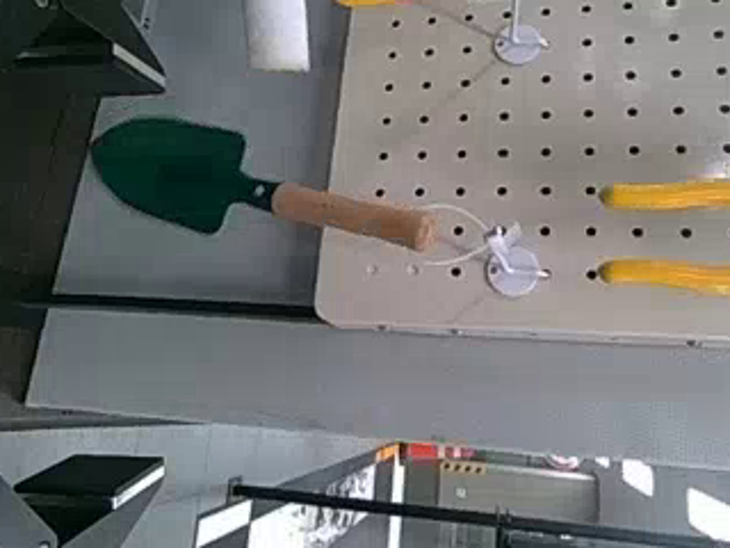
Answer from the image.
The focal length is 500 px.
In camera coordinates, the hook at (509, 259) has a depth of 31.6 cm.
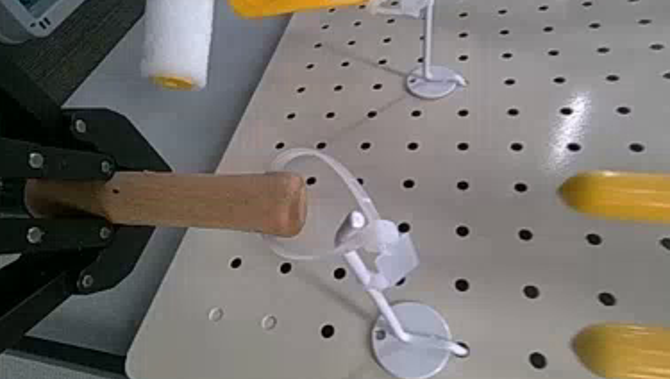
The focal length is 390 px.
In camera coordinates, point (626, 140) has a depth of 20.8 cm.
